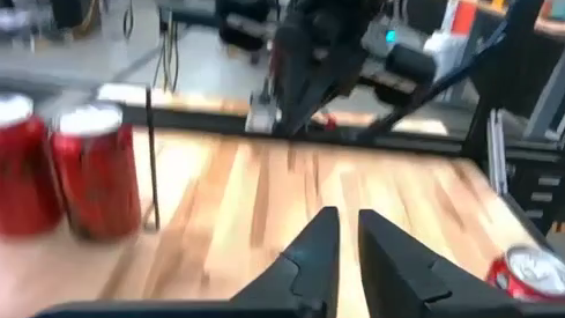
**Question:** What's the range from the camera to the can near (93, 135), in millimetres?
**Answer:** 310 millimetres

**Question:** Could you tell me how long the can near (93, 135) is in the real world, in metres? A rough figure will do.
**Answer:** 0.13 metres

